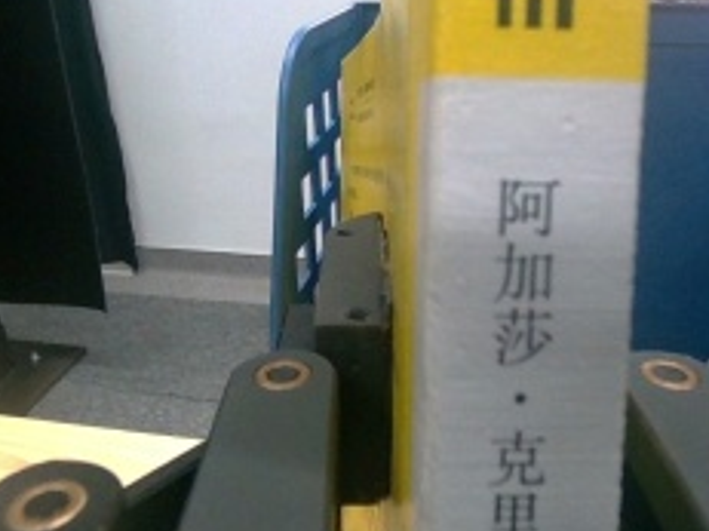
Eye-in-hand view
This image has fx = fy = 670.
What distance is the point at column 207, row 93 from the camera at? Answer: 1.74 metres
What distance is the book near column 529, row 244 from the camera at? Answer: 0.05 metres
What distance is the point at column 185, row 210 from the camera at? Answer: 1.91 metres
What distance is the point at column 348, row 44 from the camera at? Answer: 0.21 metres
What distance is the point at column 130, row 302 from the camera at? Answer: 1.87 metres
